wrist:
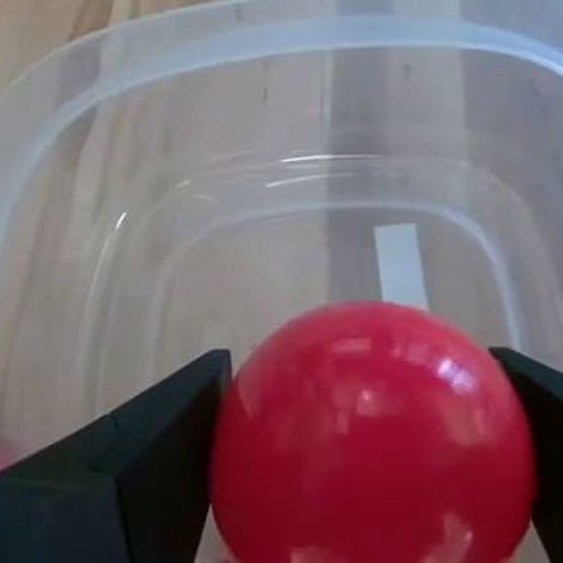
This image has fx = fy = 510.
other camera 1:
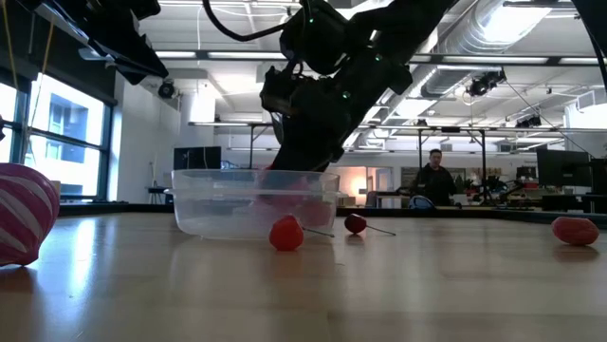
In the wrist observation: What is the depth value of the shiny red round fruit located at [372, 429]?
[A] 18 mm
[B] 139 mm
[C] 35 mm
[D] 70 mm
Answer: [D] 70 mm
